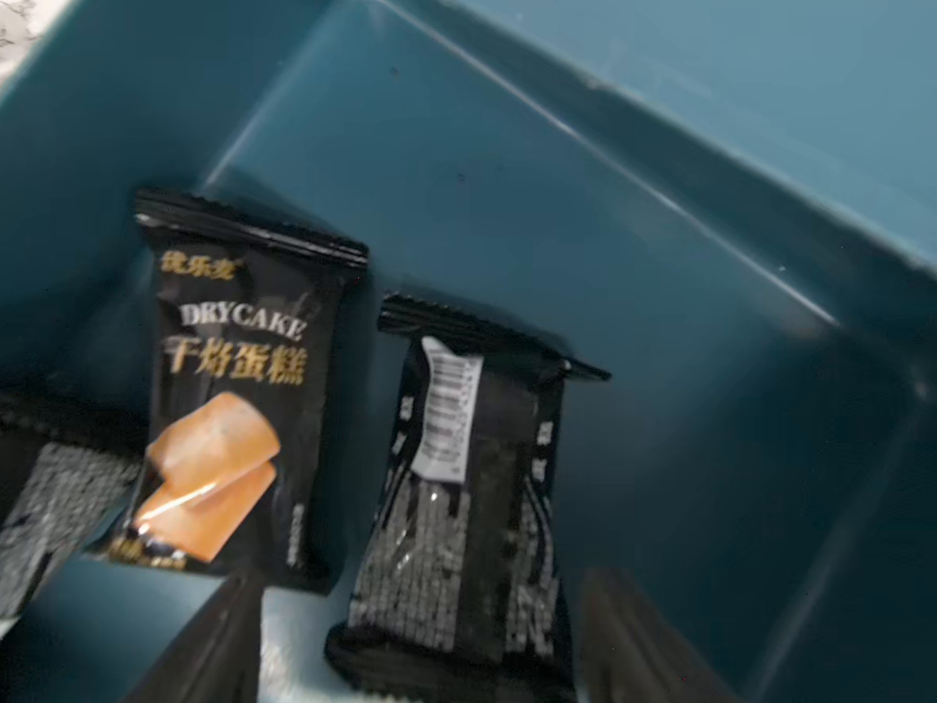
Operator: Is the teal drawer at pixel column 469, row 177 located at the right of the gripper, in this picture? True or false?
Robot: True.
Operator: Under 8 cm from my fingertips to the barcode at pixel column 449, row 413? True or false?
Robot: True.
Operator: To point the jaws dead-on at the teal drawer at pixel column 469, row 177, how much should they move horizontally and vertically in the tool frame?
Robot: Right 1.5 cm, then up 5.3 cm.
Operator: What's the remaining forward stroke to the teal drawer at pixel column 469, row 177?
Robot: 7.9 cm.
